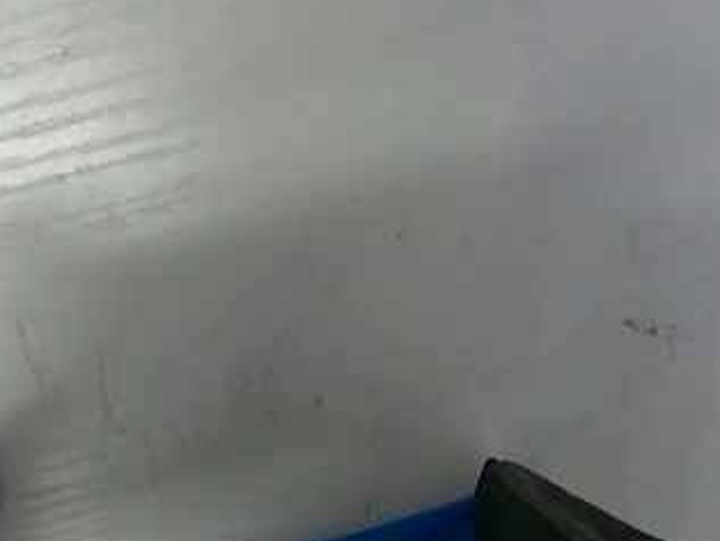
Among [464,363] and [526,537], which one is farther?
[464,363]

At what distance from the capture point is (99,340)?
0.139 meters

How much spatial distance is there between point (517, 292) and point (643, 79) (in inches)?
1.45

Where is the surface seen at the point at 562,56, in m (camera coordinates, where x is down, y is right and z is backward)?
(-0.032, 0.030, -0.144)

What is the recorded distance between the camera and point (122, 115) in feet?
0.442

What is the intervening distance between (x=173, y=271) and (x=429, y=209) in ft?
0.135

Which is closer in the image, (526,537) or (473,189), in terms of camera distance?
(526,537)

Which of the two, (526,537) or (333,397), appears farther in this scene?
(333,397)

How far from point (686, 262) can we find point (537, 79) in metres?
0.038

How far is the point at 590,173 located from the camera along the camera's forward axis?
148 millimetres

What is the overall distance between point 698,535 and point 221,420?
85 mm

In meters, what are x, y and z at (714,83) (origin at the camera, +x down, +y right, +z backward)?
(-0.028, 0.053, -0.149)

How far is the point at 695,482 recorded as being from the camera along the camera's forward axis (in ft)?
0.524

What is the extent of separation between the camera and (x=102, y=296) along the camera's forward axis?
0.138m

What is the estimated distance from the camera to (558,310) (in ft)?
0.494

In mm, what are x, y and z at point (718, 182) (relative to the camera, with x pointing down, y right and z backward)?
(-13, 55, -151)

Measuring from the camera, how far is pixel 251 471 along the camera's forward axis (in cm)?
14.7

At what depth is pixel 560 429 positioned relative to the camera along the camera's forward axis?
0.154 metres

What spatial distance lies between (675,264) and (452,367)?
39 millimetres

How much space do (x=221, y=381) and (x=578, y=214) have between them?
0.062m

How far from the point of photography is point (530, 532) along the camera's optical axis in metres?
0.121
